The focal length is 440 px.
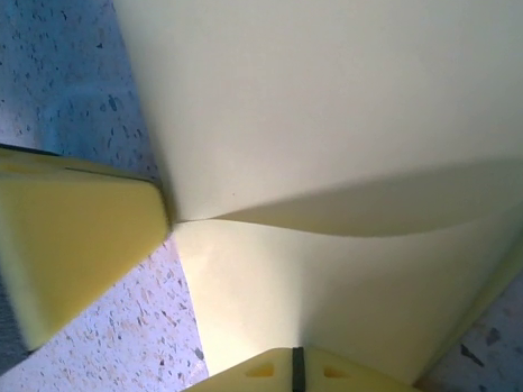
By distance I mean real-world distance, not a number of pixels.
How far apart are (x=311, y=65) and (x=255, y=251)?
4.1 cm

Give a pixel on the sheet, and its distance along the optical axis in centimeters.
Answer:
[350,82], 7.2 centimeters

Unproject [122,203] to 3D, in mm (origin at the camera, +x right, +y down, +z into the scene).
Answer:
(-30, 2, 100)

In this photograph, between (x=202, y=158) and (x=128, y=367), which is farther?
(x=128, y=367)

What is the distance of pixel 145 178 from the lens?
4.41 inches

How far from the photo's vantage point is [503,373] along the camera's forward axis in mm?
64

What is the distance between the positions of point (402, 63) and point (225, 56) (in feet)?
0.132

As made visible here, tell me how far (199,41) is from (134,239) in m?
0.046

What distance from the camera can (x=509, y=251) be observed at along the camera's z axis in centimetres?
6.0

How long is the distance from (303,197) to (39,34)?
0.118 m

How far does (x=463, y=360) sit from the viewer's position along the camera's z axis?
6.8 cm

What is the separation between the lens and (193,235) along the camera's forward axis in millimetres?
112

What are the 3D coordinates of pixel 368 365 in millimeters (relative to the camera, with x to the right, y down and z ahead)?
(20, 32, 81)

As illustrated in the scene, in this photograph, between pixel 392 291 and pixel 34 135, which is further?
pixel 34 135

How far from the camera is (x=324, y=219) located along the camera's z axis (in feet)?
0.268

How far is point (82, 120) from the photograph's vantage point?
0.143m

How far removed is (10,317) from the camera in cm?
8.5

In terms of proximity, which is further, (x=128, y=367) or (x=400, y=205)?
(x=128, y=367)
